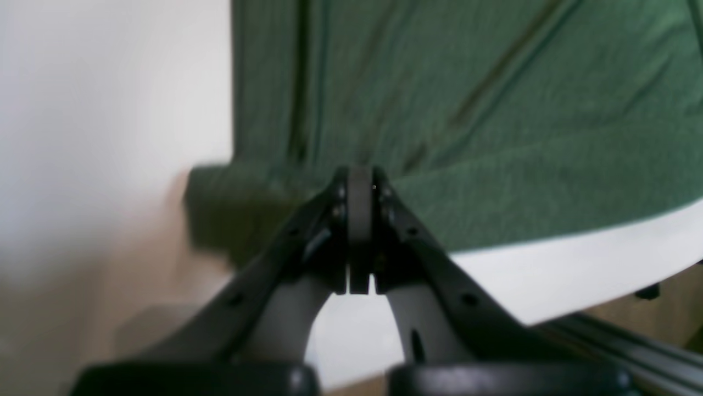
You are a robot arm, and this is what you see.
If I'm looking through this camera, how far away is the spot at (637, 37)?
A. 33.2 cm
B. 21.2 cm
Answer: B. 21.2 cm
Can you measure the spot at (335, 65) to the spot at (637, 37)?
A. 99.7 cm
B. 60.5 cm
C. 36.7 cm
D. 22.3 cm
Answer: D. 22.3 cm
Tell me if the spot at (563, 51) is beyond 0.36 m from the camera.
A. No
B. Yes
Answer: A. No
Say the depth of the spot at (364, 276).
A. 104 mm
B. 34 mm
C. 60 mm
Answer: A. 104 mm
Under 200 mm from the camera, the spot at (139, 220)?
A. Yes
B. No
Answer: A. Yes
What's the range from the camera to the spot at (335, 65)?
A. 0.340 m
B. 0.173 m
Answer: B. 0.173 m
